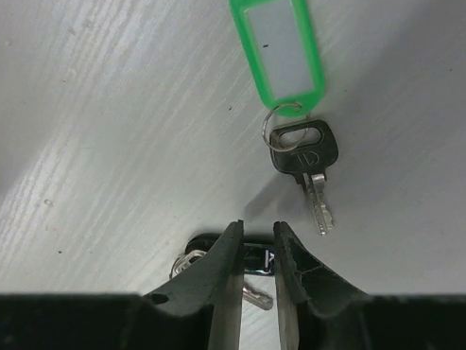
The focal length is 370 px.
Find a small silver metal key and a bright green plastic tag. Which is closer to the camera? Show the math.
Small silver metal key: pixel (306, 162), depth: about 13.7 cm
Bright green plastic tag: pixel (270, 17), depth: about 11.3 cm
Compare the depths: 11.3 < 13.7
Closer: bright green plastic tag
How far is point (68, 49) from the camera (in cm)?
12.3
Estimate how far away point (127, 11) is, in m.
0.12
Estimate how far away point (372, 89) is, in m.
0.12
